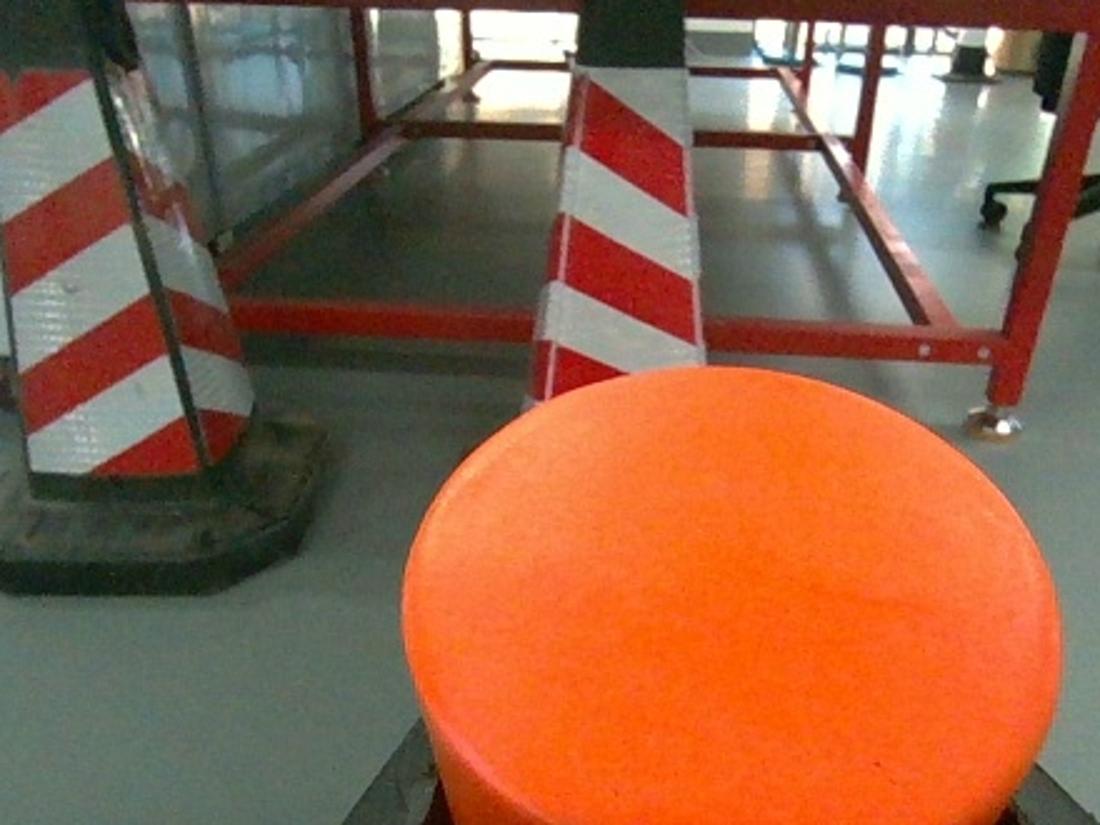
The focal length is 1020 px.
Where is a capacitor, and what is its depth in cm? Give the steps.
Location: (733, 643)
Edges: (428, 728), (1048, 728)
Size in the image = 1048 - 428 = 620 px
Physical size ~ 3.9 cm
Distance from the camera = focal length * physical size / size in the image = 1020 * 3.9 / 620 = 6.4 cm
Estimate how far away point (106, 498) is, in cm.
110.1
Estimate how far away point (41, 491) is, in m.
1.097
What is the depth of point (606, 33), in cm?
95.2
